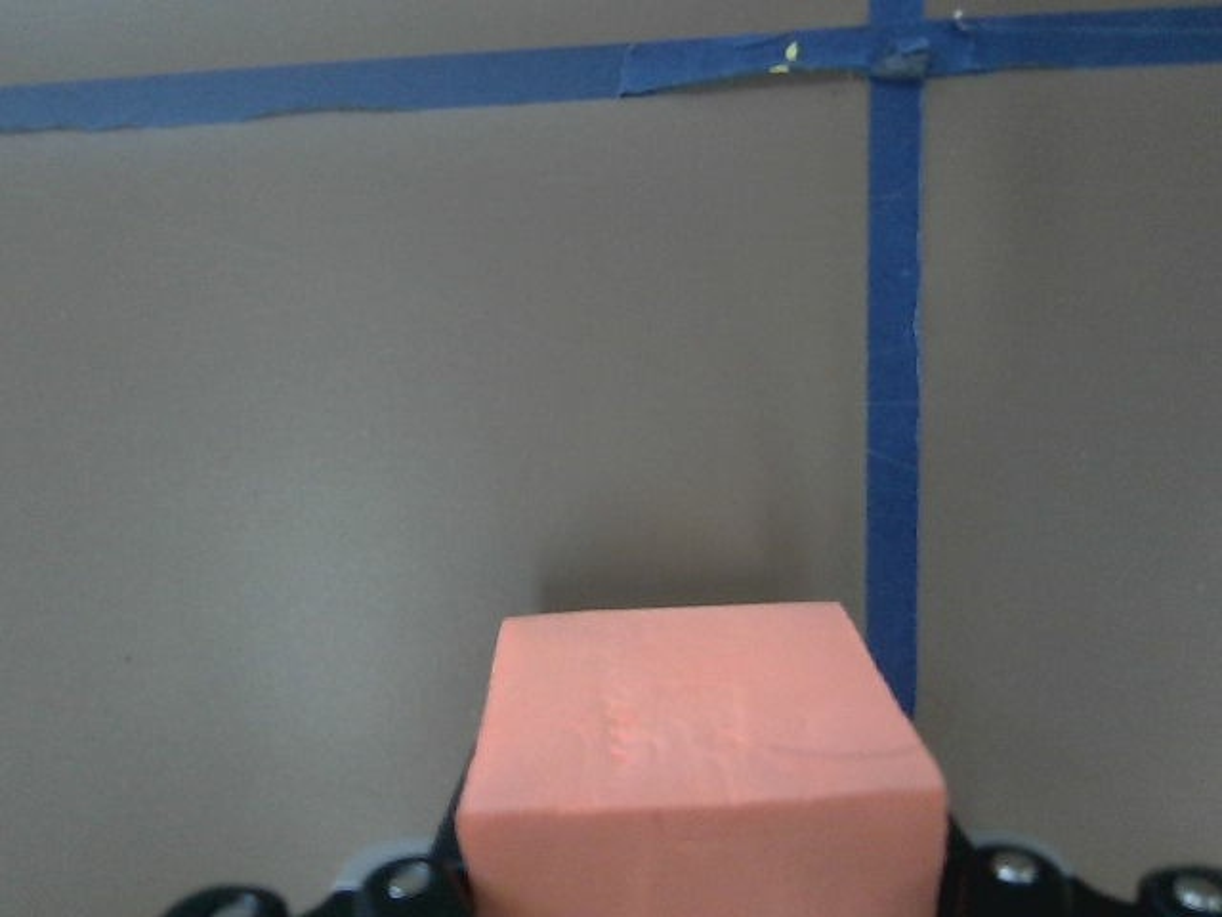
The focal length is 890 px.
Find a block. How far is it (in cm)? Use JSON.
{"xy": [680, 763], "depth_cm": 12.2}
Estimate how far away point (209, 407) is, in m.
0.18
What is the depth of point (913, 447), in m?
0.17
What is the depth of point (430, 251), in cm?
17.2
